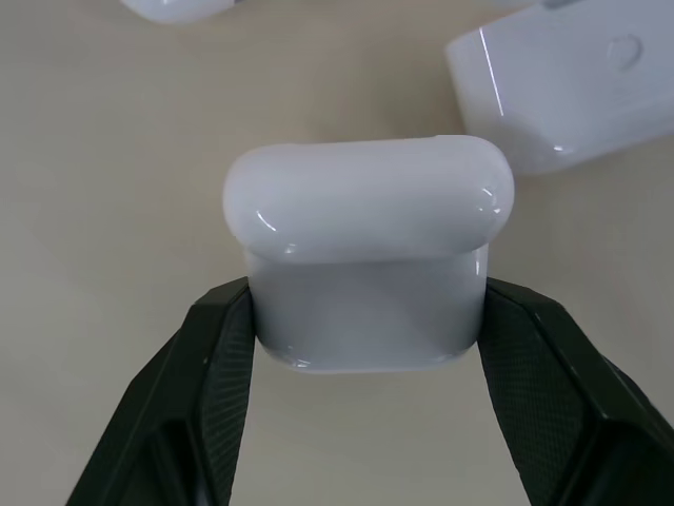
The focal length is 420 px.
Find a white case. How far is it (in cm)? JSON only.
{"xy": [369, 263], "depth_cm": 7.8}
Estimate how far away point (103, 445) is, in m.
0.059
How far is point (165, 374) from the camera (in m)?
0.064
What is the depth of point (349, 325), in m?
0.085
